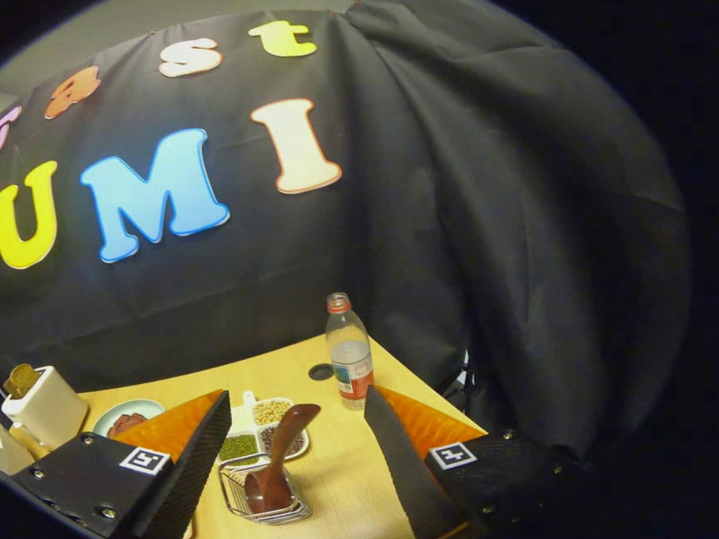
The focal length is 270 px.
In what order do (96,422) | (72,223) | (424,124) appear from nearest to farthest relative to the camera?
1. (96,422)
2. (72,223)
3. (424,124)

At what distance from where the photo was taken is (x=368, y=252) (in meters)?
0.71

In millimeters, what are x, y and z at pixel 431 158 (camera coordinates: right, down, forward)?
(214, -339, 658)

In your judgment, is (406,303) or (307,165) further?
(406,303)

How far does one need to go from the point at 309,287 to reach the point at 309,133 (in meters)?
0.46

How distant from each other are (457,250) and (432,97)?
1.612ft

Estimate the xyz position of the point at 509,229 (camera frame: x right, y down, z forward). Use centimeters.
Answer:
(35.2, -10.3, 53.9)

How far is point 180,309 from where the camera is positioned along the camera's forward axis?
1.691ft

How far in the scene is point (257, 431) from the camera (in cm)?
31.3

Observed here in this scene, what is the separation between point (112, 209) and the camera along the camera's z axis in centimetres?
40.7

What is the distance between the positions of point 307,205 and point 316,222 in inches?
2.01

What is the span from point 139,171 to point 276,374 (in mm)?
622

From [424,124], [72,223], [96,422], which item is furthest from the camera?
[424,124]

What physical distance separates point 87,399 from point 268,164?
2.821ft

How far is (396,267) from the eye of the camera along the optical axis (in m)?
0.70

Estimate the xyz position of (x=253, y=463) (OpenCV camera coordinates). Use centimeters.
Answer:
(-12.3, 30.3, 25.3)

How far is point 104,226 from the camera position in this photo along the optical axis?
40.0 centimetres

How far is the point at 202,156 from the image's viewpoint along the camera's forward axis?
0.50 m

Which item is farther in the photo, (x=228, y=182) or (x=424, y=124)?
(x=424, y=124)

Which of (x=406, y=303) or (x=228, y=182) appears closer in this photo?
(x=228, y=182)

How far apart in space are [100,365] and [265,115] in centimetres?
88.5

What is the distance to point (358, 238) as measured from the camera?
2.263 ft

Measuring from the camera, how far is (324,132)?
2.025 ft
